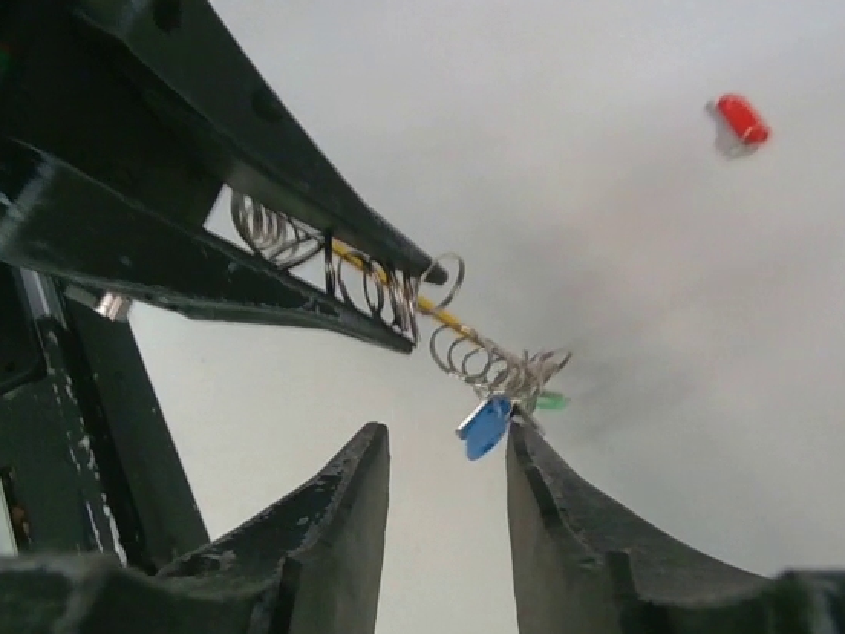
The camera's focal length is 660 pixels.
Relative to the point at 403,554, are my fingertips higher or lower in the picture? higher
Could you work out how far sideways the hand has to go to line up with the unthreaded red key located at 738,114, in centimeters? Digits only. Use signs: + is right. 19.9
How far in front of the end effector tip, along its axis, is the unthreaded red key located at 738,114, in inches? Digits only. 13.0
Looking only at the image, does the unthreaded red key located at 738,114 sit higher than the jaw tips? yes
